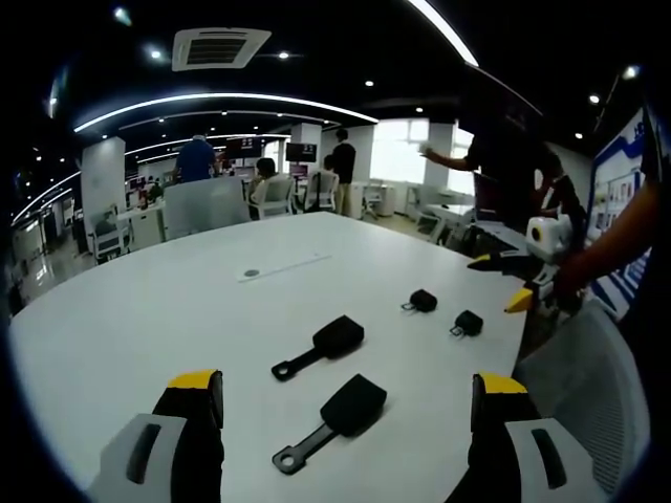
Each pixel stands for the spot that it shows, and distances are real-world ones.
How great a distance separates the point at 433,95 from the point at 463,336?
4627 millimetres

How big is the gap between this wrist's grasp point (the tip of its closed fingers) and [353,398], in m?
0.142

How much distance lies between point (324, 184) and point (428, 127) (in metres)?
3.197

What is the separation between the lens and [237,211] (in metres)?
1.058

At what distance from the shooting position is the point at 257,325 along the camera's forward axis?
37.1 cm

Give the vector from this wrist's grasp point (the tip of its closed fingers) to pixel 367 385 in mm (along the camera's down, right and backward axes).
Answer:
(82, 22, -126)

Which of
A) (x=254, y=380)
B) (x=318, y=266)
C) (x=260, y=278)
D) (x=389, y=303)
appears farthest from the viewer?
(x=318, y=266)

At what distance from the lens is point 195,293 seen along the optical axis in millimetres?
435

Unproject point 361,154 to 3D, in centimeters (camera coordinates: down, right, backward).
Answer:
(-309.0, 39.3, -542.6)

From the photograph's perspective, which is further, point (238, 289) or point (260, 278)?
point (260, 278)

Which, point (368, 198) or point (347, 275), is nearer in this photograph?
point (347, 275)

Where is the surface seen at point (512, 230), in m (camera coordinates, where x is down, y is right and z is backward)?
(-0.206, 0.873, -0.923)

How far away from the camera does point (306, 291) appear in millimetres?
488

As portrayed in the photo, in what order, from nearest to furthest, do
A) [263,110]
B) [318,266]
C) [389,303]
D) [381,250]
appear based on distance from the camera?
[389,303] → [318,266] → [381,250] → [263,110]

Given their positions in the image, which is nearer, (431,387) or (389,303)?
(431,387)

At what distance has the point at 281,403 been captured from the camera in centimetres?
23.7

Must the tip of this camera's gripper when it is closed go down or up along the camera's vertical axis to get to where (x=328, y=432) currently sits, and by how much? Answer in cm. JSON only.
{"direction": "down", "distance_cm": 13.0}

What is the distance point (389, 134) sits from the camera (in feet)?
15.569

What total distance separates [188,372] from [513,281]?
34.90 inches

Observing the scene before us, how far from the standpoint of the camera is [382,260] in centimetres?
68.0

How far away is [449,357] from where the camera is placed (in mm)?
321

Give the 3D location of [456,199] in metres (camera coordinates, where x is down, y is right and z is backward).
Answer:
(-1.379, 2.184, -3.879)

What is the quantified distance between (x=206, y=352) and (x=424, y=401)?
33.8 cm

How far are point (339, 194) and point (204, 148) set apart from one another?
2.140m

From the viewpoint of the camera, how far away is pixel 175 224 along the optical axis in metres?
0.834

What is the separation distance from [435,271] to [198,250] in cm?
80.0

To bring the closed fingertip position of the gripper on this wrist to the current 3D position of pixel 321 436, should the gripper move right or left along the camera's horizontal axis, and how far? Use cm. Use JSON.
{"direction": "left", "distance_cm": 3.2}
